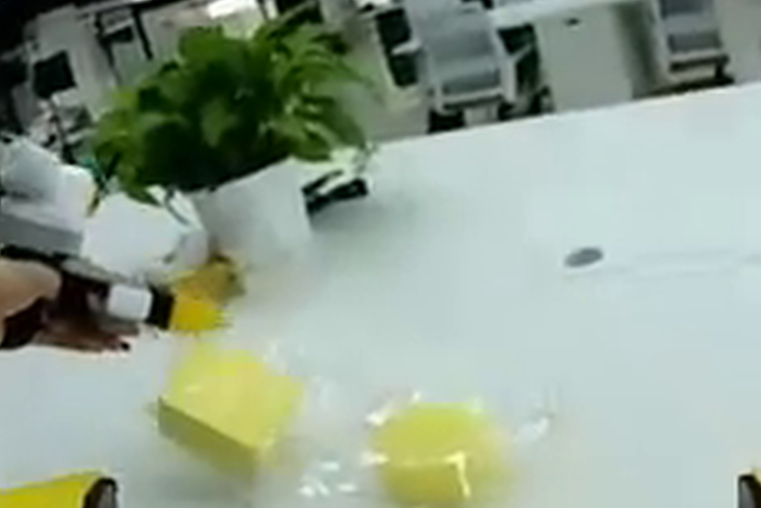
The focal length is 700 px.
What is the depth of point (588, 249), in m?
0.674
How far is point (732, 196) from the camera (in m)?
0.681
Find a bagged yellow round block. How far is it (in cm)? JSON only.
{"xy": [439, 453], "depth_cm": 38.4}
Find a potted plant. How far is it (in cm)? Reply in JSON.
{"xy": [219, 127], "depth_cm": 76.9}
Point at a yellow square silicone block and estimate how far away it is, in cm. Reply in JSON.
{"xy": [228, 404], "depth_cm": 46.4}
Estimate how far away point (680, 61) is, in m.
3.137
